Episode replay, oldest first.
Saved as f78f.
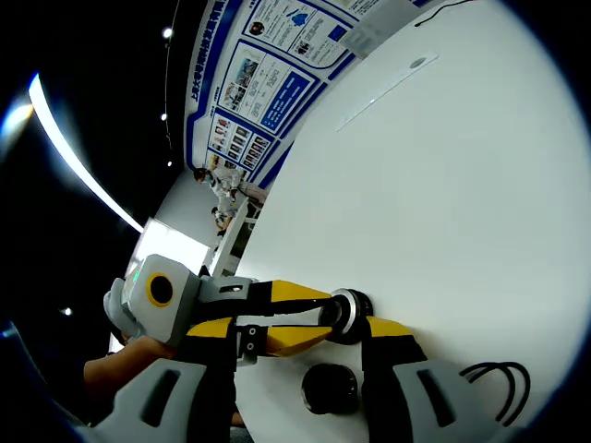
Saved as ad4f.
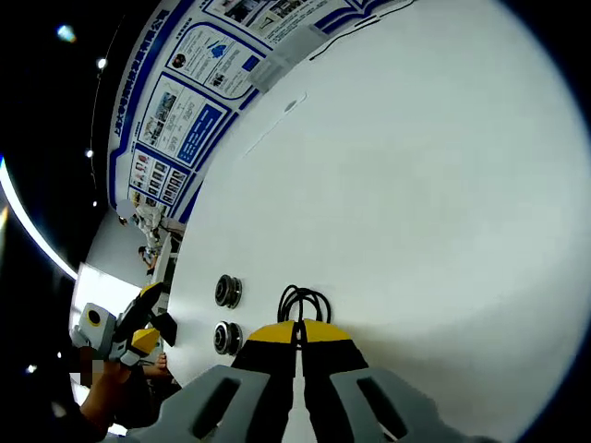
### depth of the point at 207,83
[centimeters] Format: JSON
{"estimate_cm": 148}

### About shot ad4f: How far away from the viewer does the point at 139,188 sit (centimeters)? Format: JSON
{"estimate_cm": 257}

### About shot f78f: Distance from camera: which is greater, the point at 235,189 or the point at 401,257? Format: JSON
{"estimate": "point at 235,189"}

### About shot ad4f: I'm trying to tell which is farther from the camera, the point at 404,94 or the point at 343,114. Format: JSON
{"estimate": "point at 343,114"}

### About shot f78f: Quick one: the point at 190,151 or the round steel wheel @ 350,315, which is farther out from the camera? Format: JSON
{"estimate": "point at 190,151"}

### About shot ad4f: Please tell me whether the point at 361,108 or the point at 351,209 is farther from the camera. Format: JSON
{"estimate": "point at 361,108"}

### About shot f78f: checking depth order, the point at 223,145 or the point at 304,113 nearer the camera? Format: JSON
{"estimate": "point at 304,113"}

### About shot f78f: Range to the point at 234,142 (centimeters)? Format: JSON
{"estimate_cm": 287}

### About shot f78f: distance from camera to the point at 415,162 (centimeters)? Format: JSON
{"estimate_cm": 15}

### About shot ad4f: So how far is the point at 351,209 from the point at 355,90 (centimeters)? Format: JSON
{"estimate_cm": 20}

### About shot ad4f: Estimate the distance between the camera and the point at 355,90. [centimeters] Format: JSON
{"estimate_cm": 22}

